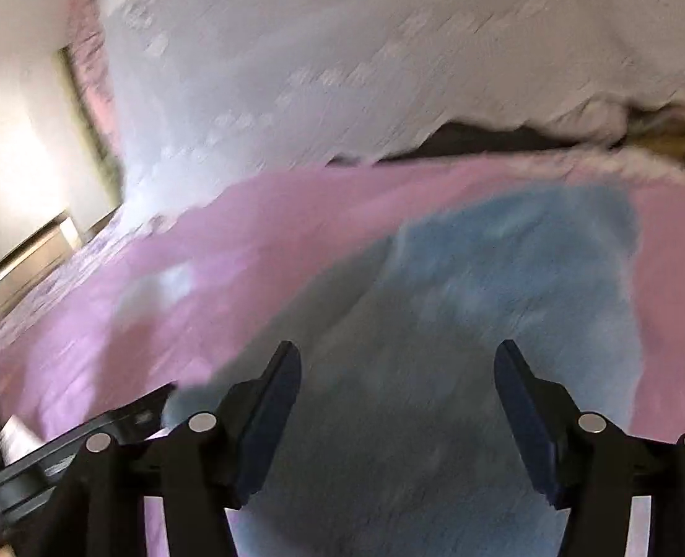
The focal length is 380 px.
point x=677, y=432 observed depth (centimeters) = 14
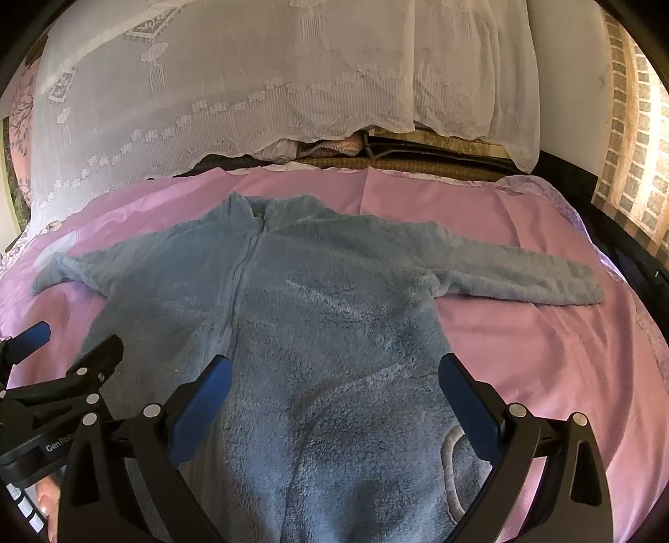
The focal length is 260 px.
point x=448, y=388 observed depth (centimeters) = 10
